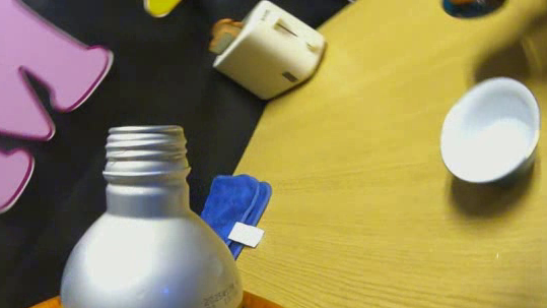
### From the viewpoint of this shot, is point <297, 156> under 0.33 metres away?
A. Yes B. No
B

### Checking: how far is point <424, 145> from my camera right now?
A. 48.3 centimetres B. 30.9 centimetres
B

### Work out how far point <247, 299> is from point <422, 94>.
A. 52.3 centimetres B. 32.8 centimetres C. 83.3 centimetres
B

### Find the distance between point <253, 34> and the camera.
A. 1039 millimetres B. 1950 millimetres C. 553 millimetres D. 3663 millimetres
C

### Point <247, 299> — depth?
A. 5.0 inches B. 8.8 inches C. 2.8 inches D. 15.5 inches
A

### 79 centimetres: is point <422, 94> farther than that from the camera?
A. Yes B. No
B

